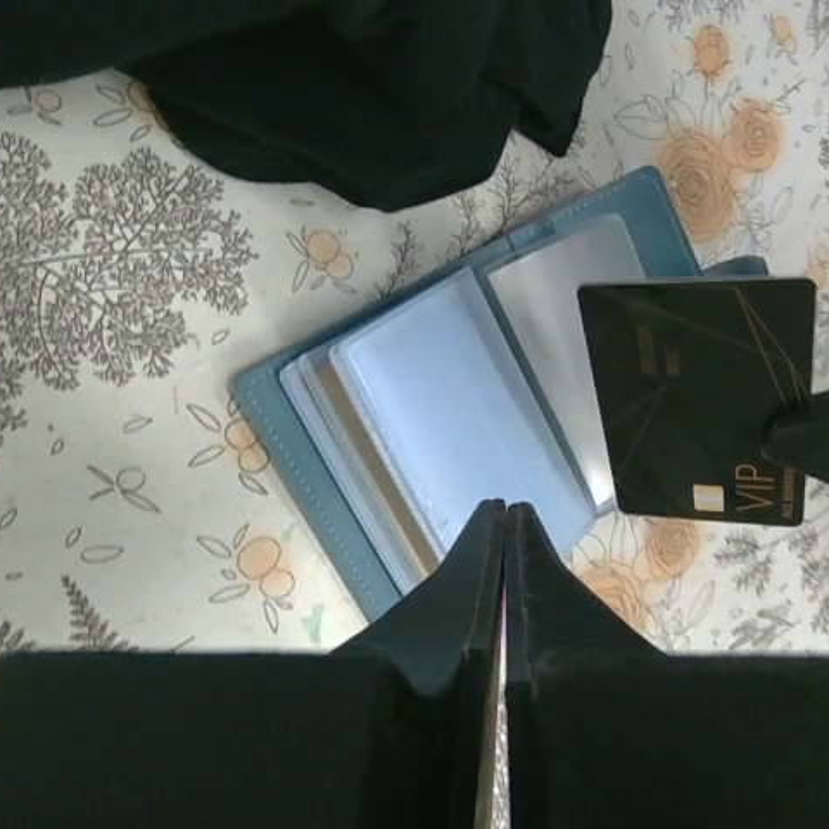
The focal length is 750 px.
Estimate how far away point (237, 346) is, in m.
0.213
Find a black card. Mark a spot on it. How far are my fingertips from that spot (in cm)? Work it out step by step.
Where the fingertips would meet: at (507, 516), depth ≈ 14.9 cm
Black card: at (700, 346), depth ≈ 17.9 cm
Ahead = object depth − fingertip depth = 17.9 − 14.9 = 3.0 cm
Right of the fingertips ≈ 4.6 cm
Down from the fingertips ≈ -3.7 cm
Straight-line distance = √(ahead² + right² + down²) = √(3.0² + 4.6² + (-3.7)²) = 6.6 cm
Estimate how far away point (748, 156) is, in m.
0.309
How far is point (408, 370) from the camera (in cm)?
21.2
